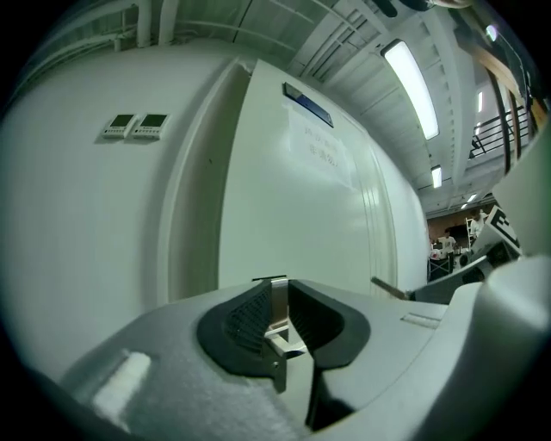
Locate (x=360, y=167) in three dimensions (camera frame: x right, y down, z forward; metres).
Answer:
(0.423, -0.255, 0.577)

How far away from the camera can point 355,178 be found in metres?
0.505

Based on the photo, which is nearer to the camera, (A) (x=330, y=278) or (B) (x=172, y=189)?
(B) (x=172, y=189)

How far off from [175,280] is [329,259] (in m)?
0.347

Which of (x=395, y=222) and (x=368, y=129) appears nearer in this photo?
(x=395, y=222)

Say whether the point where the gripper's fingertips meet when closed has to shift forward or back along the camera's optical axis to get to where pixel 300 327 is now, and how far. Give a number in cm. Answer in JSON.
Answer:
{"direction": "back", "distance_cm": 2.8}

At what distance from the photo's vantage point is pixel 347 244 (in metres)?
0.378

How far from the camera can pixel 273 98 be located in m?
0.329

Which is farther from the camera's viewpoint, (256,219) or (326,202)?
(326,202)

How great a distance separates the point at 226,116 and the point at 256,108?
9.0 cm

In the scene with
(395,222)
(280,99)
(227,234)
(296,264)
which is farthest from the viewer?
(395,222)

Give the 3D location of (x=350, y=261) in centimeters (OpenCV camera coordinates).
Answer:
(23.5, 14.3, 37.4)

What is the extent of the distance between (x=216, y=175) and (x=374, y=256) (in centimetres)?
66.5

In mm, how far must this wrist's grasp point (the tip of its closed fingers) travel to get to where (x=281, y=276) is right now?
139

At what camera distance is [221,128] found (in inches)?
11.30

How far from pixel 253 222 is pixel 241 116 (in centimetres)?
25.1

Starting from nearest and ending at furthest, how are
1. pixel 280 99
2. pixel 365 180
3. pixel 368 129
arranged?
1. pixel 280 99
2. pixel 365 180
3. pixel 368 129

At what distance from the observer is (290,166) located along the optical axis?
30.2 centimetres

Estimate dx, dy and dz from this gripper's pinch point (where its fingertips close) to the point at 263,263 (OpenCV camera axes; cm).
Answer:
(-3.5, 2.9, 11.3)

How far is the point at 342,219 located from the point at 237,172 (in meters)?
0.332

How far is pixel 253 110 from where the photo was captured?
277mm

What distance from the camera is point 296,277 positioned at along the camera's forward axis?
0.254 metres

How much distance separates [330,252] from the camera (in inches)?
12.75

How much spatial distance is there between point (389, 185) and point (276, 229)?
3.661 feet

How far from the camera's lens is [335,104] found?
0.665 m

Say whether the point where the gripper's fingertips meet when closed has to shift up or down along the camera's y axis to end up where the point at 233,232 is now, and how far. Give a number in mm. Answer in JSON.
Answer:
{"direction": "up", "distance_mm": 29}

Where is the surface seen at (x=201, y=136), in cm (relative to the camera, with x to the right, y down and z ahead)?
(-18.6, -19.8, 26.0)
